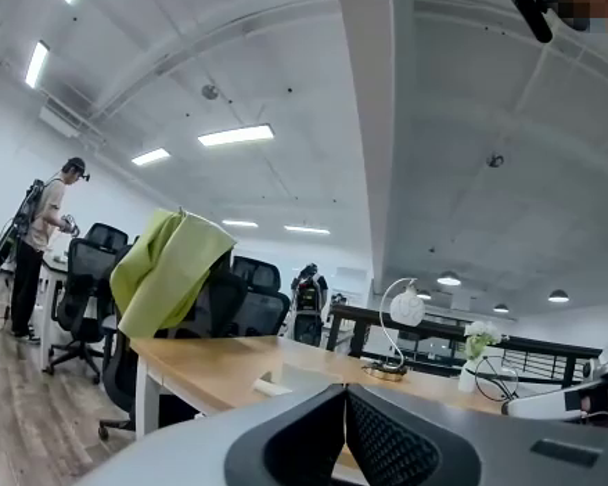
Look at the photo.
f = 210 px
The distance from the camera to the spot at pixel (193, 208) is 621 cm.
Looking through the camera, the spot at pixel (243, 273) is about 122 cm away.
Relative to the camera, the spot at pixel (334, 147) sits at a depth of 354 cm.
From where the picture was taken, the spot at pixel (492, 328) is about 55 cm away.
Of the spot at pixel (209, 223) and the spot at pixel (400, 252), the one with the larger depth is the spot at pixel (400, 252).
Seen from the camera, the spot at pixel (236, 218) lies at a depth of 651 cm.
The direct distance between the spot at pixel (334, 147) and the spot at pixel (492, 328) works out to 359 cm.
